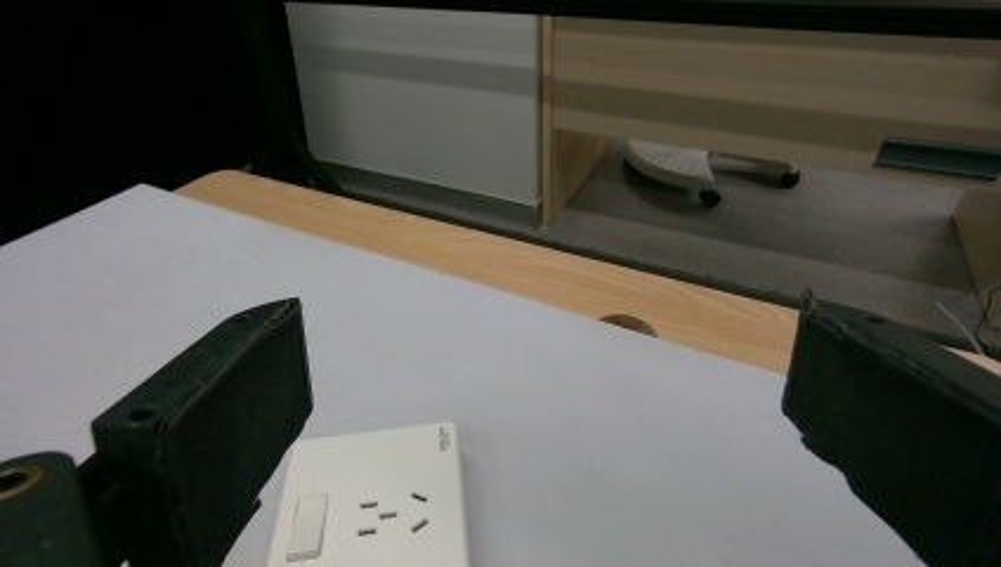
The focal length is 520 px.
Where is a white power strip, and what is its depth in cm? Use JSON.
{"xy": [374, 511], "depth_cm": 23.2}
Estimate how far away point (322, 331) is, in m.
0.367
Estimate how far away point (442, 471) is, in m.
0.247
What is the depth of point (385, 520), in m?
0.229
